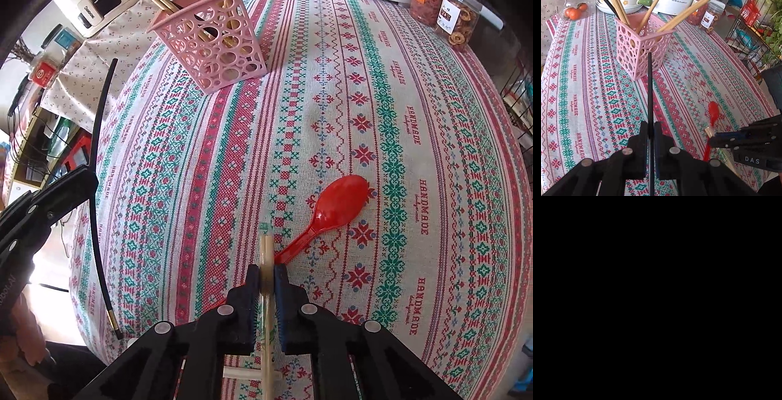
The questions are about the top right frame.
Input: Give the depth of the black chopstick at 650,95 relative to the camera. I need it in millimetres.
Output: Approximately 141 millimetres
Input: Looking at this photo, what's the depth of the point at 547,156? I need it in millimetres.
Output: Approximately 127 millimetres
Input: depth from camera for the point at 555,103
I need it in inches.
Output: Approximately 6.9 inches
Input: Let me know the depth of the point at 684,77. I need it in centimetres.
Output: Approximately 27.9 centimetres
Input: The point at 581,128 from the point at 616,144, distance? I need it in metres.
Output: Approximately 0.062 metres
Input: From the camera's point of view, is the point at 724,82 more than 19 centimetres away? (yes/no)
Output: Yes
